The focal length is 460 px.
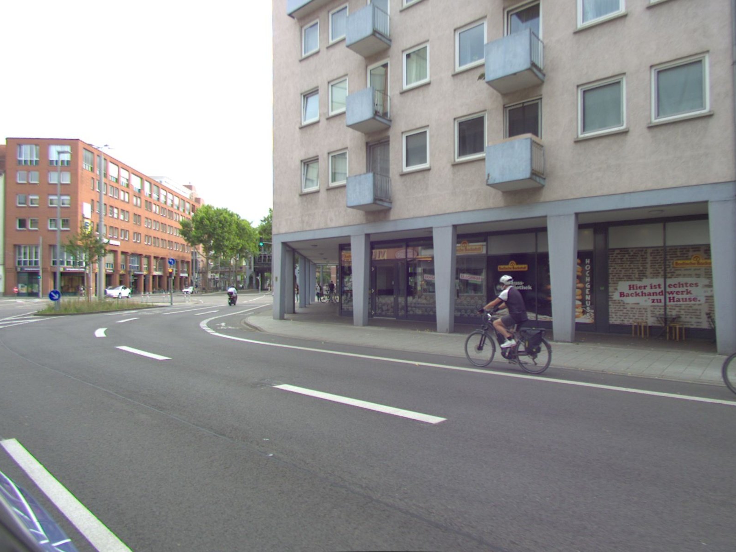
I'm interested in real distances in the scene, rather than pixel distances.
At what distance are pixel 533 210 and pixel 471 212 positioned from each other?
193cm

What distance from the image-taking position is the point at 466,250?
1744 cm

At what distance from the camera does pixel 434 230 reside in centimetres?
1709

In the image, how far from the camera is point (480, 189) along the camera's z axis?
13749mm

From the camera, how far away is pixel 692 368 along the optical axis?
8320 mm

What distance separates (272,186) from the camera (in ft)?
68.3

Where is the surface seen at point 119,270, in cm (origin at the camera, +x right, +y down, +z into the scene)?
(-4201, -91, 7972)

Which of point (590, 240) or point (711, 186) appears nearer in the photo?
point (711, 186)

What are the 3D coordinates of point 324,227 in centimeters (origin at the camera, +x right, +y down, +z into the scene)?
(-169, -189, 1848)

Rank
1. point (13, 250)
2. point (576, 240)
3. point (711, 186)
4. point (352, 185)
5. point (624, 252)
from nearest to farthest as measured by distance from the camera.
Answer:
1. point (711, 186)
2. point (576, 240)
3. point (624, 252)
4. point (352, 185)
5. point (13, 250)

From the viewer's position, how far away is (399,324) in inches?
680

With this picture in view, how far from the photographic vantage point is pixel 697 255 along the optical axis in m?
12.4

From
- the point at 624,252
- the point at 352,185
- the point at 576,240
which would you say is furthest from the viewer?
the point at 352,185

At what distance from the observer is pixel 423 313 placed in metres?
18.8

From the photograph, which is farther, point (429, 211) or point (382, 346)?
point (429, 211)

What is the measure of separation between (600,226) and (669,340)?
12.8ft

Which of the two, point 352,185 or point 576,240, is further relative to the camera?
point 352,185

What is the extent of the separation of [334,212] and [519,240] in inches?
279

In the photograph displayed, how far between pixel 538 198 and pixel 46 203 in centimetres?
7547

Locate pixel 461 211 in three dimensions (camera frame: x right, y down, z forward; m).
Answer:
(2.92, -1.95, 14.20)

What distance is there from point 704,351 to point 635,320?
358 cm

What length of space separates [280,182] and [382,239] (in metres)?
5.11

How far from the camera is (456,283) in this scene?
14.6 metres
